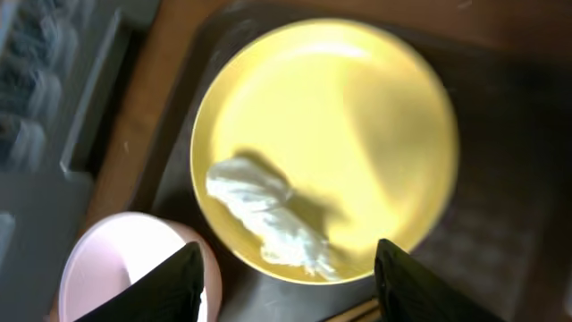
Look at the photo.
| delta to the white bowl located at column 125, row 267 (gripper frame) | 5.3 in to the left, 4.5 in down, 4.4 in forward |
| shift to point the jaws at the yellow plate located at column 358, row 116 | 2.2 in to the right, 0.4 in up |
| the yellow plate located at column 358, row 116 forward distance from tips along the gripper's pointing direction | 5.4 in |
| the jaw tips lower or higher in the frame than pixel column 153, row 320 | higher |
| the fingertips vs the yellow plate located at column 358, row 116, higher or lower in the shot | lower |
